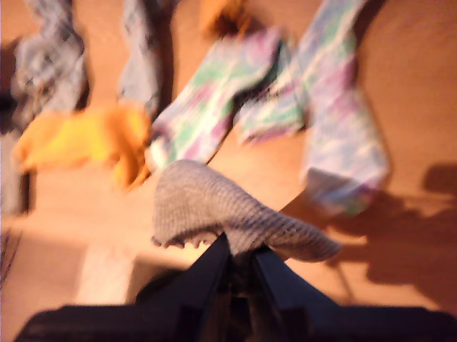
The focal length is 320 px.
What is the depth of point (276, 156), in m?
0.34
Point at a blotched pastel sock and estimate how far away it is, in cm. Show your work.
Location: (191, 128)
Endpoints: (161, 168), (264, 30)
Size in pixels = √((264 − 161)² + (168 − 30)²) = 172 px
Physical size ≈ 18.1 cm
Distance from the camera = focal length × physical size / size in pixels = 320 × 18.1 / 172 = 33.7 cm
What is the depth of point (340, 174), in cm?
29.2
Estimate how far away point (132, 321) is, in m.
0.05
